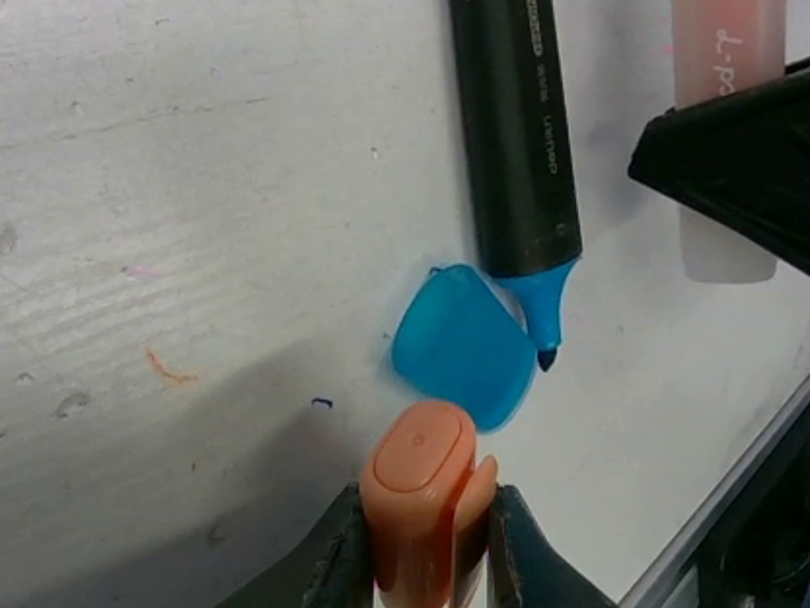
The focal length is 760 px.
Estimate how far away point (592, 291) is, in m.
0.21
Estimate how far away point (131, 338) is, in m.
0.12
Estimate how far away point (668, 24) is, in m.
0.22
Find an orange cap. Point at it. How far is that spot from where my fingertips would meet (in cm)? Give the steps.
Where the fingertips would meet: at (445, 502), depth ~ 14.8 cm
Orange cap: at (425, 488), depth ~ 11.9 cm
Forward = object depth - fingertip depth = 11.9 - 14.8 = -2.9 cm
Right of the fingertips ~ -0.2 cm
Down from the fingertips ~ -0.7 cm
Total distance = sqrt(forward**2 + right**2 + down**2) = sqrt((-2.9)**2 + (-0.2)**2 + (-0.7)**2) = 3.0 cm
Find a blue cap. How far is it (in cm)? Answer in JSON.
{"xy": [464, 351], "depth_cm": 16.1}
